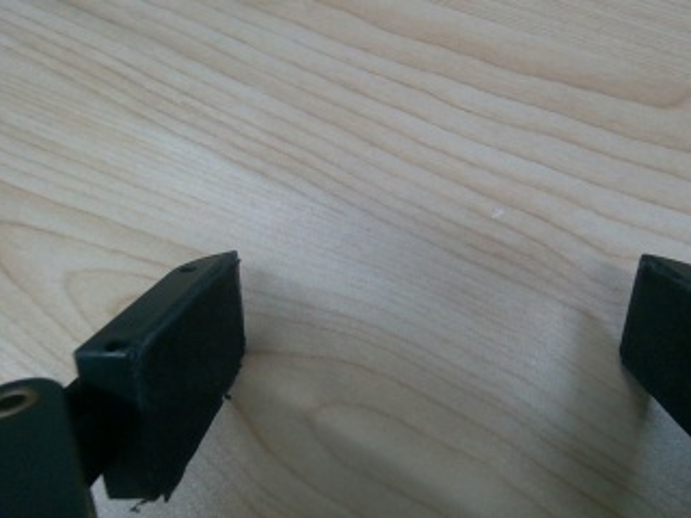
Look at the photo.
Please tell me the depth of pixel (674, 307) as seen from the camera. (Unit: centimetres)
7.1 cm

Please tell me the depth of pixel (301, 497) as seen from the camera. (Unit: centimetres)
9.0 cm

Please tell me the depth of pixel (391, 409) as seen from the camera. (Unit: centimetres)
9.6 cm

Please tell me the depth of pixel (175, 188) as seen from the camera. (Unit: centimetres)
12.6 cm

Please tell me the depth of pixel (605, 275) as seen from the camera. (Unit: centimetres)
10.4 cm

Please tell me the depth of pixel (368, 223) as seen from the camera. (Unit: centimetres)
11.6 cm

